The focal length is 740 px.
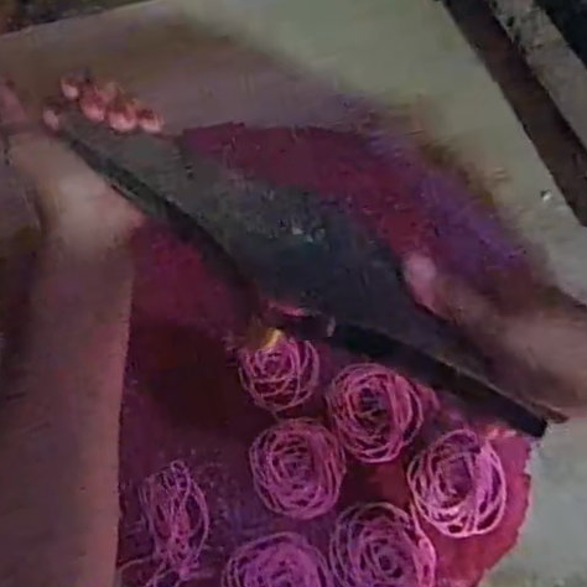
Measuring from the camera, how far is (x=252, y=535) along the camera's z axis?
1.717 feet

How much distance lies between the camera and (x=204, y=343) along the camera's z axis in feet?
1.876

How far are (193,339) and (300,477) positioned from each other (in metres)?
0.129

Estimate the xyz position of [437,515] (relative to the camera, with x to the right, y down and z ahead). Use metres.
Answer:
(0.098, 0.160, 0.560)

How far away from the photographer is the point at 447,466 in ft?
1.892

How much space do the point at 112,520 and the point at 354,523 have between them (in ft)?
0.654

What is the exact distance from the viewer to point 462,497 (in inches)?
22.42

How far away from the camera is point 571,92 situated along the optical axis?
72.9 cm

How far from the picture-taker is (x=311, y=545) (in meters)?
0.528

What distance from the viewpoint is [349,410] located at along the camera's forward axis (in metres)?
0.578

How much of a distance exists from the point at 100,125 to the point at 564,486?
16.69 inches

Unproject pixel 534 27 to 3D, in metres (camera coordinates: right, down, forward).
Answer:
(0.220, -0.252, 0.744)

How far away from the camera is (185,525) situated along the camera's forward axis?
513 millimetres

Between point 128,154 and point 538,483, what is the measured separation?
38.9 cm

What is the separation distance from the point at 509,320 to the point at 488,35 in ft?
1.604

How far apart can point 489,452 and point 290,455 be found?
15.1 cm

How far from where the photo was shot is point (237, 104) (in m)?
0.709

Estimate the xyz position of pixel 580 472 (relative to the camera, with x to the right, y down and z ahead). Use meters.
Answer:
(0.206, 0.133, 0.596)
